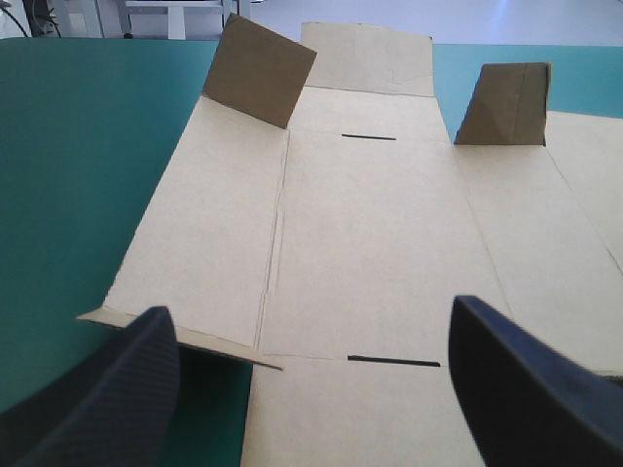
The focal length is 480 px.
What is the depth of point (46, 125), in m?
0.494
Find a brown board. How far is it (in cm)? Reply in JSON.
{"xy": [260, 68], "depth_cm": 50.6}
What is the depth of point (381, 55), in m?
0.642
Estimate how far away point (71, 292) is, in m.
0.340
